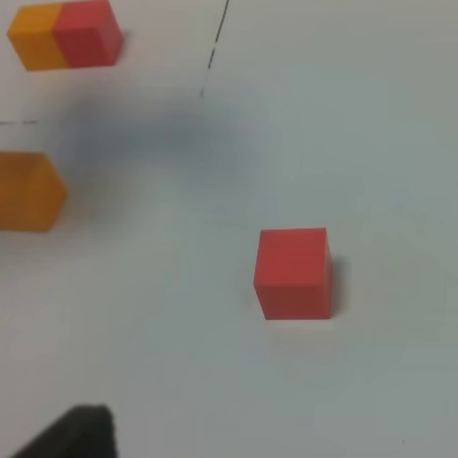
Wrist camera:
Q: Excluding the object nearer the left edge of the view, which one remains, the building block template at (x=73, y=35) or the red block at (x=292, y=284)?
A: The red block
Q: If a person has spotted the building block template, is looking leftward in the picture the right advice for finding the red block at (x=292, y=284)?
A: No
Q: If a depth map placed the red block at (x=292, y=284) at the distance where the building block template really is, would the mapped distance for the red block at (x=292, y=284) be too low or too high?
A: Too high
Q: Assuming the building block template and the red block at (x=292, y=284) were identical in real size, which would cover more pixels, the building block template or the red block at (x=292, y=284)?
A: The red block
